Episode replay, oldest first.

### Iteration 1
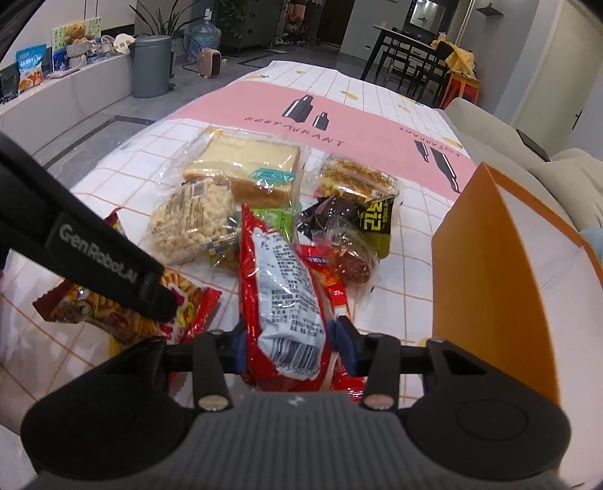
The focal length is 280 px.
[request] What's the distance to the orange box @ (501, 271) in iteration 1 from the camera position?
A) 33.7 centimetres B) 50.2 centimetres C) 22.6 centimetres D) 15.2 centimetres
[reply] D

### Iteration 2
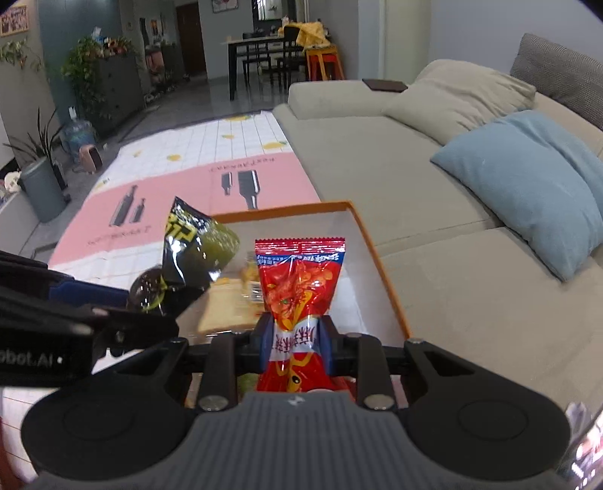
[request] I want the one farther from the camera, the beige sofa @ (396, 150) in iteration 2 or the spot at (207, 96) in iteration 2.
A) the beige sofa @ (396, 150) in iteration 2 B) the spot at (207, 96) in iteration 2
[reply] B
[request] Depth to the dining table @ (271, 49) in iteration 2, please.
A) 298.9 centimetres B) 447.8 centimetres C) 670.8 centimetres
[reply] A
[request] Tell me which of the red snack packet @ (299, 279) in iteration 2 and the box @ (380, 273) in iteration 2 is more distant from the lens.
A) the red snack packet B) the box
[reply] B
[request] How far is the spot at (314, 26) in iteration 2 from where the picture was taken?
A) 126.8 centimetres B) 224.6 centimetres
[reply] B
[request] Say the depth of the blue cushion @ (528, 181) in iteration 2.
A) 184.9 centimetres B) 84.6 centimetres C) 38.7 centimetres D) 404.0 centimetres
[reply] C
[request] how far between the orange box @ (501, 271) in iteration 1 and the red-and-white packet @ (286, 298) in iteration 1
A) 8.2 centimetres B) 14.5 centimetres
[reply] B
